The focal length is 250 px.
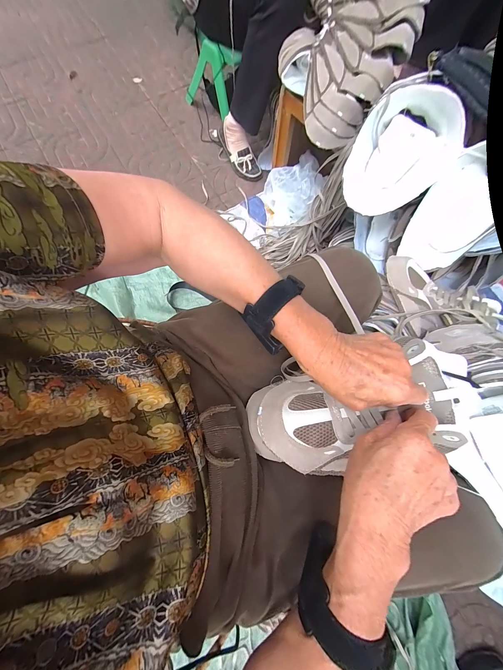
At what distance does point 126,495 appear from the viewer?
17.6 centimetres

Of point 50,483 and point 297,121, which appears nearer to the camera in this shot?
point 50,483

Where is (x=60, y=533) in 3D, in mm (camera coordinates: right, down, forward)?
(-113, 118, 149)

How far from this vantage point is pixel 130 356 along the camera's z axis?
0.724 feet

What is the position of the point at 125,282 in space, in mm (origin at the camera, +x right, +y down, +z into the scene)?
(-413, -171, 823)

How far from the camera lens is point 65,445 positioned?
164mm

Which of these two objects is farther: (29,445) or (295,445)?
(295,445)

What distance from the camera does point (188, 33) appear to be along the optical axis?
124.4cm

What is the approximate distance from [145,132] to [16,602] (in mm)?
1378

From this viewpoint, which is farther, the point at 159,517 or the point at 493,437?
the point at 493,437

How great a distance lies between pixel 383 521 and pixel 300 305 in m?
0.188

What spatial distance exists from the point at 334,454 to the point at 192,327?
0.253 meters

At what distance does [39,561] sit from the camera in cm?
14.0

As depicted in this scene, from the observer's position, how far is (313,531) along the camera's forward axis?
11.35 inches

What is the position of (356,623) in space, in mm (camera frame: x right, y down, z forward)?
(75, 207, 180)

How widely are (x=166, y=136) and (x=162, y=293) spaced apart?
0.724 meters

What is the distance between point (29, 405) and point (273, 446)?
23.1cm

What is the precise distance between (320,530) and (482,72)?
742mm

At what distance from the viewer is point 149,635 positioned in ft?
0.515

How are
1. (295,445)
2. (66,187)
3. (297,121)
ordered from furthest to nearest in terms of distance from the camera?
1. (297,121)
2. (295,445)
3. (66,187)

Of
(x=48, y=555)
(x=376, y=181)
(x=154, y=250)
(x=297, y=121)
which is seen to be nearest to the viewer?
(x=48, y=555)

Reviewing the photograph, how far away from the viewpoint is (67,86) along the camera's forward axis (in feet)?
3.522

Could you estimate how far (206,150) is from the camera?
3.405 ft
